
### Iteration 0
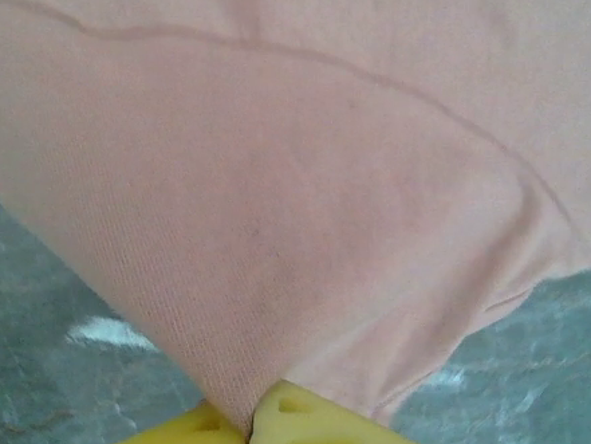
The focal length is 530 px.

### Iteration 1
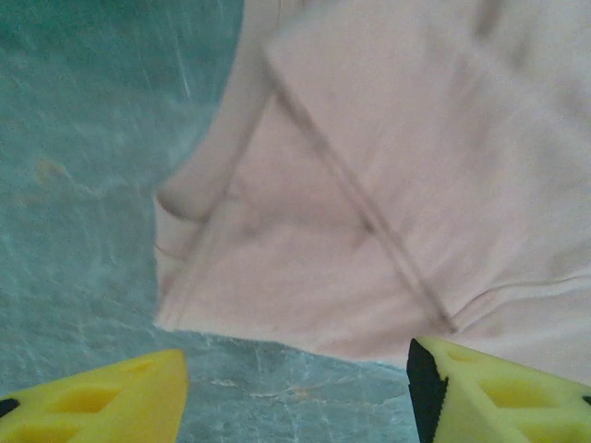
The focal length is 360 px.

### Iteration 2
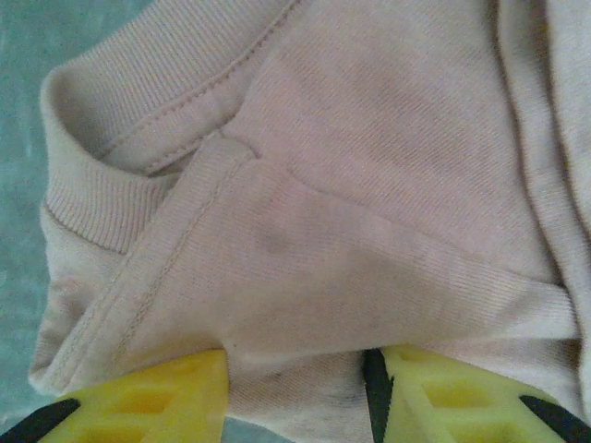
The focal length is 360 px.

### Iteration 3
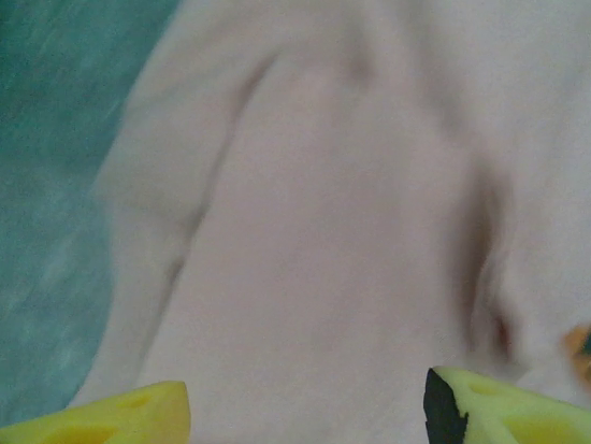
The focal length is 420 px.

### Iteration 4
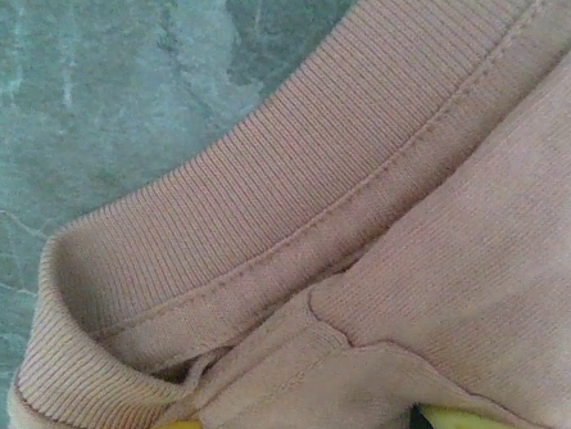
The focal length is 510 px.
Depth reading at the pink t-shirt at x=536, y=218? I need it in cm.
Its depth is about 8 cm.
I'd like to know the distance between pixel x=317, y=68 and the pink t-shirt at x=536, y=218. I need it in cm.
It's about 4 cm.
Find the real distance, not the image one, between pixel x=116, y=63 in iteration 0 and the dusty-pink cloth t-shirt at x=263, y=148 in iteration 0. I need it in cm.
It's about 6 cm.
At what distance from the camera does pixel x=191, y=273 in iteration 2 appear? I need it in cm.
I'd say 8 cm.
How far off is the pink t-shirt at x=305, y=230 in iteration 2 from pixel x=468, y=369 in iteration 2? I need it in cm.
4 cm
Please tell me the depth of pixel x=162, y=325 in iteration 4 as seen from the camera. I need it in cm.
Around 8 cm.
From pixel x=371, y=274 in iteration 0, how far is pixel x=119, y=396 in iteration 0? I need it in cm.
roughly 10 cm
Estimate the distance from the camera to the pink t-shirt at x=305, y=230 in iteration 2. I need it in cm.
Somewhere near 8 cm.
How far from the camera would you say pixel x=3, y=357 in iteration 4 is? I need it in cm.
Somewhere near 9 cm.
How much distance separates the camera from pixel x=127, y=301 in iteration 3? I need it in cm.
Pixel x=127, y=301 in iteration 3 sits about 19 cm away.
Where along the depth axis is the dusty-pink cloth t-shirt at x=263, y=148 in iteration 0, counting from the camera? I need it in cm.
It's 18 cm away.
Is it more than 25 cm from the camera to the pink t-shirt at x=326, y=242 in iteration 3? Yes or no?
no
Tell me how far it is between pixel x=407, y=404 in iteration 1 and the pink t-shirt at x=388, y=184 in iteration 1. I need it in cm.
I'd say 12 cm.
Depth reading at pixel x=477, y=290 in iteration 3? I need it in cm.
I'd estimate 17 cm.
